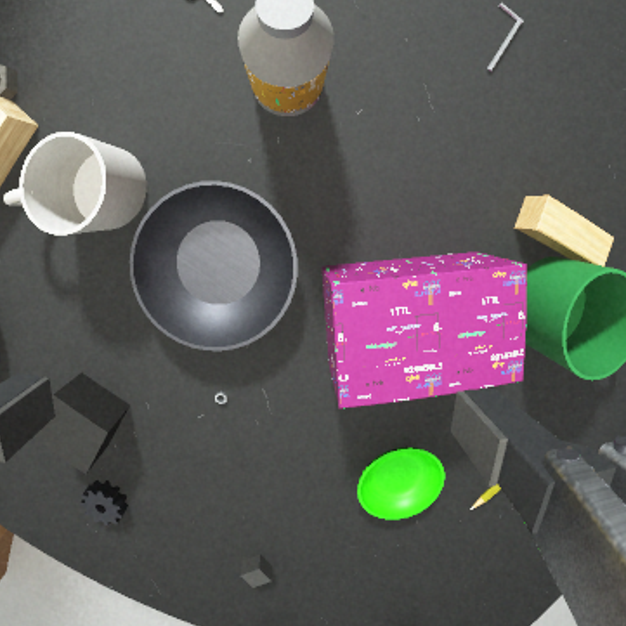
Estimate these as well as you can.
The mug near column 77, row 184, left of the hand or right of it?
Left.
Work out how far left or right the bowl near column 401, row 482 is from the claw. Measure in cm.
12.3 centimetres right.
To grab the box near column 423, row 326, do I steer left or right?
Right.
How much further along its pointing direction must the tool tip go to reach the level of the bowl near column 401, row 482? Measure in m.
Approximately 0.256 metres.
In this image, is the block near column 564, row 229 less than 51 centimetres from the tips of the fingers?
Yes.
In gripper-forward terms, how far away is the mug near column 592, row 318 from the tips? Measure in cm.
Approximately 23.8 centimetres.
